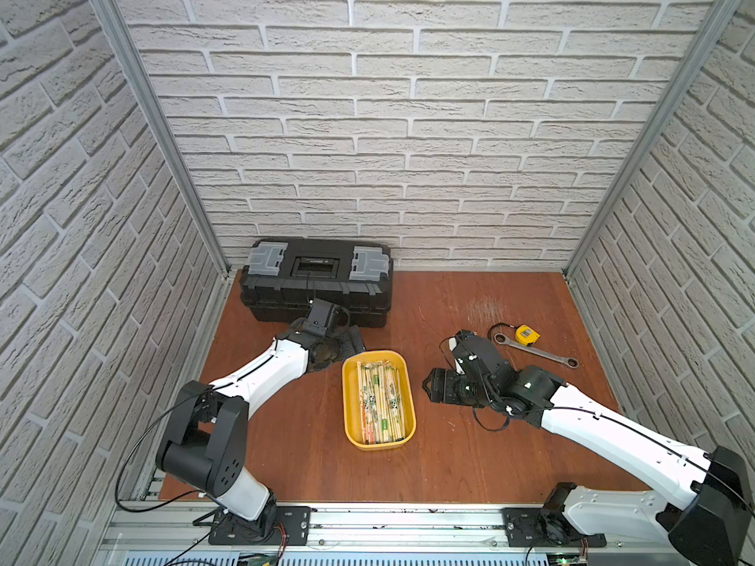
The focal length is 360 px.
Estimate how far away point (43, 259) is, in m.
0.588
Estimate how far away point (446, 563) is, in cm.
72.0
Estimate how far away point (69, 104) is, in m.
0.633
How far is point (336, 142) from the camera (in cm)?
93.7
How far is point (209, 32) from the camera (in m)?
0.751
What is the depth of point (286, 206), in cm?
108.6
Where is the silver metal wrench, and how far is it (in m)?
(501, 338), 1.053 m
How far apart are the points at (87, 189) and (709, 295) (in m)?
1.230
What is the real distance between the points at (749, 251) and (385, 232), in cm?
83.5
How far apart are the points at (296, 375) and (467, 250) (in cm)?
79.5
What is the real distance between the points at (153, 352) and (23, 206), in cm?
43.5
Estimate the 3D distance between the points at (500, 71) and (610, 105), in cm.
28.6
